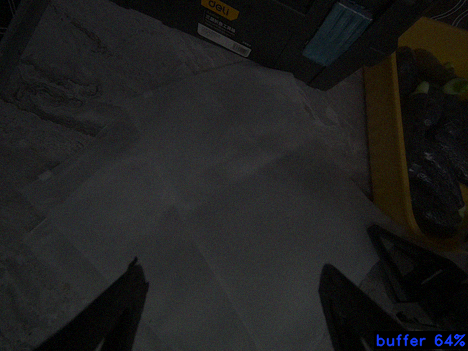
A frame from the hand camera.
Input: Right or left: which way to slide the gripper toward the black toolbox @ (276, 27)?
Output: right
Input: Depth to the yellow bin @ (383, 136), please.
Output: 30.7 centimetres
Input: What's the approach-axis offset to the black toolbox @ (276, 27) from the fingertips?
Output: 23.0 centimetres
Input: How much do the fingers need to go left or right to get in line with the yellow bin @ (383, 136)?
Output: 23.4 centimetres right
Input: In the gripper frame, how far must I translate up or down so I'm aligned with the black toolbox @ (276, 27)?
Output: 12.3 centimetres up
